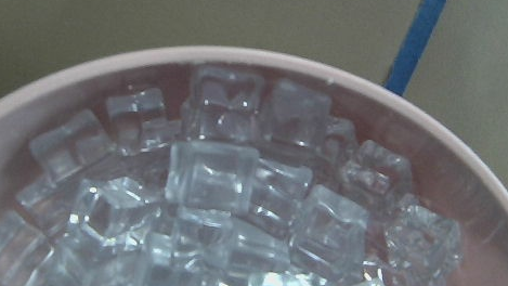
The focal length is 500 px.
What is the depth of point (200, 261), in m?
0.172
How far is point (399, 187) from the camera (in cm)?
17.7
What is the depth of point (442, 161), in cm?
14.2
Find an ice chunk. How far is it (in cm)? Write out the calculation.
Location: (210, 172)
Endpoints: (169, 170), (250, 181)
Size in pixels = sqrt((250 - 169)**2 + (181 - 170)**2) = 82 px
Real size ~ 2.7 cm
Distance = focal length * real size / size in pixels = 500 * 2.7 / 82 = 16.5 cm
